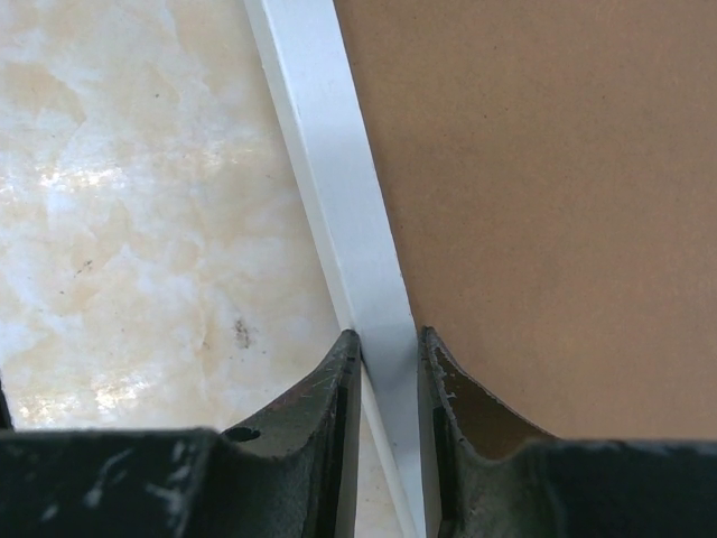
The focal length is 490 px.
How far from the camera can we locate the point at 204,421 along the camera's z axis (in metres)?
0.186

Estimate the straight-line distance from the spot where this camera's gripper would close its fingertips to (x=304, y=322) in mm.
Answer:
51

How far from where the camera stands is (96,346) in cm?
17.4

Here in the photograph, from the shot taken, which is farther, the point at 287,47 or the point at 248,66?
the point at 248,66

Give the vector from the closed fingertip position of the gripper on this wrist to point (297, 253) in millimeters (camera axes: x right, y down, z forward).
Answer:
(-33, -27, 36)

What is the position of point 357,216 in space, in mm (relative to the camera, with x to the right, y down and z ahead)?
(0, -14, 135)

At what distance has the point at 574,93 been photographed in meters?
0.155

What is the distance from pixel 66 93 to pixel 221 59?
1.92 inches

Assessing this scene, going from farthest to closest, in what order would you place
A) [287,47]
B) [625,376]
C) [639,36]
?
[625,376]
[639,36]
[287,47]

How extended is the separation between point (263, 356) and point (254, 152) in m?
0.075

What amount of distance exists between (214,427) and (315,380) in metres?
0.102

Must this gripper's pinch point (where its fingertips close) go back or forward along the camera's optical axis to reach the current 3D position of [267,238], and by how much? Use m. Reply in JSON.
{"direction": "forward", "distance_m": 0.033}

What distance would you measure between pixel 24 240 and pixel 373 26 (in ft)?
0.426

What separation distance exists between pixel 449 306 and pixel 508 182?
46 millimetres

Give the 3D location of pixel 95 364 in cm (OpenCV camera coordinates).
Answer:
(-9.0, 3.3, 17.5)

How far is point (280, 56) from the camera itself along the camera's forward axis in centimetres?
12.6

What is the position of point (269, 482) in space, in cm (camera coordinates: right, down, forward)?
(-0.8, 1.9, 4.4)

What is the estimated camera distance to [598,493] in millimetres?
29

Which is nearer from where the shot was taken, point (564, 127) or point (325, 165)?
point (325, 165)

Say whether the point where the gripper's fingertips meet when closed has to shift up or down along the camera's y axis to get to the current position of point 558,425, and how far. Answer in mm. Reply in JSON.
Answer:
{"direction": "down", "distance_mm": 37}

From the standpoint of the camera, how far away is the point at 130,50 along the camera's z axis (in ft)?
0.536

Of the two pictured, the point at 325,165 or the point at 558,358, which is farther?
the point at 558,358

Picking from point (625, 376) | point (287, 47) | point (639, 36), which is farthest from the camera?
point (625, 376)

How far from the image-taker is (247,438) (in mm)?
71

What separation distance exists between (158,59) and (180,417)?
0.125m

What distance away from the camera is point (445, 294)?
160mm

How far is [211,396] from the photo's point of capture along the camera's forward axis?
0.185 meters
